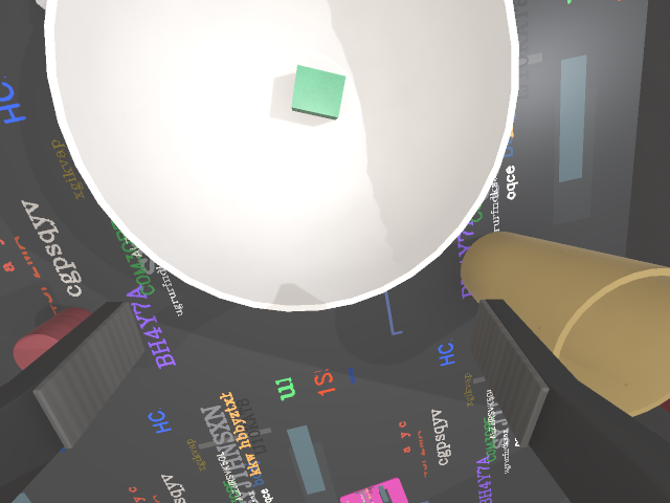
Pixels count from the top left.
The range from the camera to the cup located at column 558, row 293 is 13 centimetres.
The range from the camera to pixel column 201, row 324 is 22 centimetres.
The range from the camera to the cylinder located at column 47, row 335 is 18 centimetres.
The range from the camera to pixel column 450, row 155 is 16 centimetres.
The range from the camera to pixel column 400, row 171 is 18 centimetres.
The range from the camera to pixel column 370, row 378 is 24 centimetres.
